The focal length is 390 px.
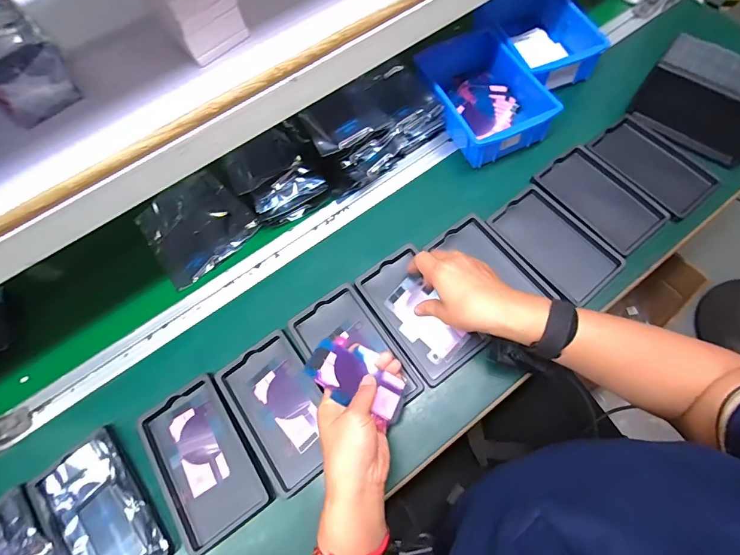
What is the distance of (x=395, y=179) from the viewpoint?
0.56m

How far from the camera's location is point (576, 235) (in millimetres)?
493

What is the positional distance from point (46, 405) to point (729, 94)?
918 mm

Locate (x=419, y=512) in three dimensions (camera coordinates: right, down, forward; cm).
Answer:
(6.7, 31.1, 52.5)

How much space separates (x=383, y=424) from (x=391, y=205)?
29.1 cm

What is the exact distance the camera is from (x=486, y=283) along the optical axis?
0.39m

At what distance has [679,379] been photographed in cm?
33.6

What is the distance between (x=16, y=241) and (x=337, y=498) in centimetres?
34.3

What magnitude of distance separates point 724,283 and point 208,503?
1445 mm

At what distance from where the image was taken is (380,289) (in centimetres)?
49.1

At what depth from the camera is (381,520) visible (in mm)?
351

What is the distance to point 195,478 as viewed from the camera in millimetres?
440

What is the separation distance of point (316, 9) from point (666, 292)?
103.3 cm

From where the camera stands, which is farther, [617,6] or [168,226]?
[617,6]

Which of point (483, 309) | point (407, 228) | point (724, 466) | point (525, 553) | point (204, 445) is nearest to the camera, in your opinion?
point (724, 466)

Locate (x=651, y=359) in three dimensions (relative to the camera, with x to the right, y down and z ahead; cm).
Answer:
(26.0, 7.6, 34.4)

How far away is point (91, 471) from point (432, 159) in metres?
0.56

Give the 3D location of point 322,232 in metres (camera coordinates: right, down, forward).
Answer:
(-0.065, -0.064, 0.543)

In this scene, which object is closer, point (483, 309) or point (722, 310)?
point (483, 309)

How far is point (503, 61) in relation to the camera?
0.55 m

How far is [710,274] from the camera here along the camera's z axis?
1.19 metres

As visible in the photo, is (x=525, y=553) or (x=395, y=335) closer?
(x=525, y=553)

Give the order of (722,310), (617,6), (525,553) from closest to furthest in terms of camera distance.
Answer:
(525,553), (617,6), (722,310)
